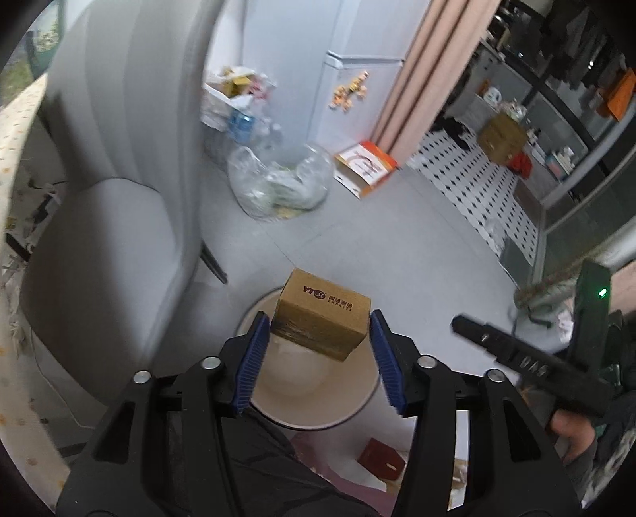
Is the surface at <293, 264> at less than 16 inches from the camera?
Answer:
No.
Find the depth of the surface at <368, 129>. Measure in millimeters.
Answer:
1055 millimeters.
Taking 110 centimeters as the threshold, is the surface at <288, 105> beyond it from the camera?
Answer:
No.
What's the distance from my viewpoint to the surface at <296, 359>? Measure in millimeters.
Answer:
543 millimeters.
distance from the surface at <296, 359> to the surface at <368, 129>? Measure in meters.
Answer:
1.036 meters.
